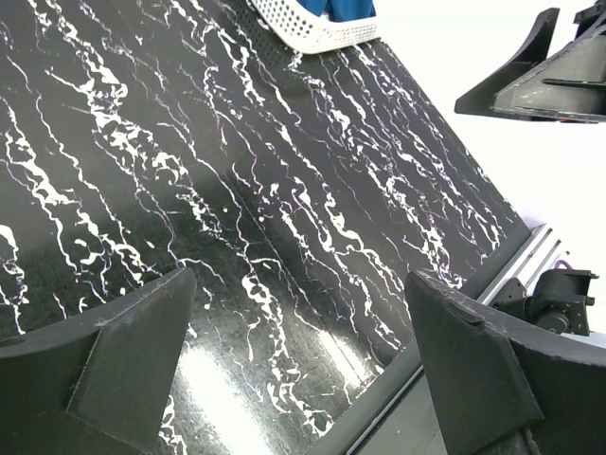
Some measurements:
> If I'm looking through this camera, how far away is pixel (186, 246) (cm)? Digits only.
43.6
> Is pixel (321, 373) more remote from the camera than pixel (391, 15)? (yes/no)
No.
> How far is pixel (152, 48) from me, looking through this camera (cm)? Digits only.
52.4
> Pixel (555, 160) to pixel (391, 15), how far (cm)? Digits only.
44.1
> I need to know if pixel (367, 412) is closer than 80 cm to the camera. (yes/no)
Yes.
